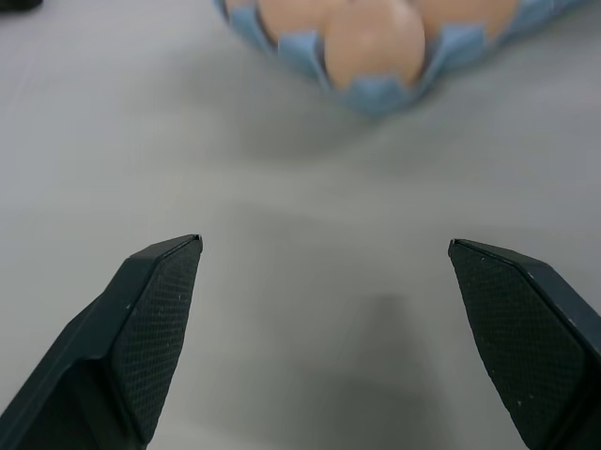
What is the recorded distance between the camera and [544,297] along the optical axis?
0.07 metres

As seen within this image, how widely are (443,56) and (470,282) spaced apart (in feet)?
0.32

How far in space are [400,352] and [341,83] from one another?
10.3cm

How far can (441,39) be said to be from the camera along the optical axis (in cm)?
14.0

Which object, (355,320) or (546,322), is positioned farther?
(355,320)

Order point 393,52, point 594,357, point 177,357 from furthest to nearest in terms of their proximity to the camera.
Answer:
point 393,52 > point 177,357 > point 594,357

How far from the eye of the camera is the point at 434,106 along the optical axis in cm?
15.7

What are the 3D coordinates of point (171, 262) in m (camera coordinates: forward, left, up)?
(0.079, 0.027, -0.008)

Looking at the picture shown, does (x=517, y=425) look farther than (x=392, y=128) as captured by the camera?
No

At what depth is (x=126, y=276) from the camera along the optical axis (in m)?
0.07

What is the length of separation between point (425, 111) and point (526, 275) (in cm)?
10.4

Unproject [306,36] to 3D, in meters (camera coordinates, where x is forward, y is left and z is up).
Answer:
(0.148, -0.003, 0.077)

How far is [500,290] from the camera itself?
3.05 inches

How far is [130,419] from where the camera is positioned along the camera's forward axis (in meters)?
0.06

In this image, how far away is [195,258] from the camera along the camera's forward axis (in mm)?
92

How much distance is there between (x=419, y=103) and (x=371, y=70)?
0.03m

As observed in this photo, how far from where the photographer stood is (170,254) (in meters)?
0.08

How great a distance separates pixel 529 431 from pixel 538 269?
0.03m

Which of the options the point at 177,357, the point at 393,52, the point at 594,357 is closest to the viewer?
the point at 594,357

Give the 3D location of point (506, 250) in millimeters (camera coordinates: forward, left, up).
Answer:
(85, -48, -6)

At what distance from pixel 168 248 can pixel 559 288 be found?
7.9cm

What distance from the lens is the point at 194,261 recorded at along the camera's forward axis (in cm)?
9.2

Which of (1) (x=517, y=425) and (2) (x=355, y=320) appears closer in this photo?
(1) (x=517, y=425)
